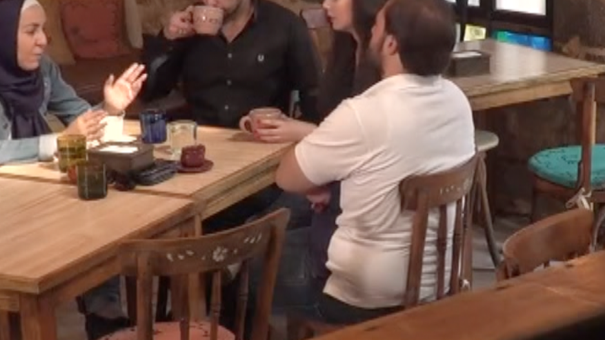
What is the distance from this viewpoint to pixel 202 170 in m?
3.58

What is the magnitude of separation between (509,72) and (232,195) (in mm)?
1455

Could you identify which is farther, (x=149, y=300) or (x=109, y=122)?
(x=109, y=122)

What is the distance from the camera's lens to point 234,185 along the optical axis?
140 inches

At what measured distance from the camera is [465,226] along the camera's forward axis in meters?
3.35

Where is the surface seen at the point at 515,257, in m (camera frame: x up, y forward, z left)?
(-0.16, 2.56, -0.38)

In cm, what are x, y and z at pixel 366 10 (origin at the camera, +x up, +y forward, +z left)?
(44, 399, -18)

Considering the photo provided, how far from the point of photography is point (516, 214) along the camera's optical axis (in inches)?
213

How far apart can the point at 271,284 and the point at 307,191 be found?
19.3 inches

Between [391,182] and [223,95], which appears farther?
[223,95]

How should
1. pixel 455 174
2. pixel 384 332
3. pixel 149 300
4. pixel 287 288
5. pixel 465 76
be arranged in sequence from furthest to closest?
pixel 465 76
pixel 287 288
pixel 455 174
pixel 149 300
pixel 384 332

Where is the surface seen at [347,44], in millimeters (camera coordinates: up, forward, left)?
(361, 4130, -130)

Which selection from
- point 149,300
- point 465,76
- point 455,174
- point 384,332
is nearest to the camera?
point 384,332

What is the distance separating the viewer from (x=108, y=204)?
10.9ft

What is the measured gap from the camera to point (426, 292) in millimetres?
3349

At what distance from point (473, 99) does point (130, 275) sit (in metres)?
1.80

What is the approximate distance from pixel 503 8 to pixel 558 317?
3.66 m

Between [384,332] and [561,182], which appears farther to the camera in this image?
[561,182]

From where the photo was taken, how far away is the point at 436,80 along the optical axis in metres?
3.31

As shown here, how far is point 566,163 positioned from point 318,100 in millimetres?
828

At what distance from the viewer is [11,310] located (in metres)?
2.90

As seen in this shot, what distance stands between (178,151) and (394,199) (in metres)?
0.72

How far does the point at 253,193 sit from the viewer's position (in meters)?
3.80
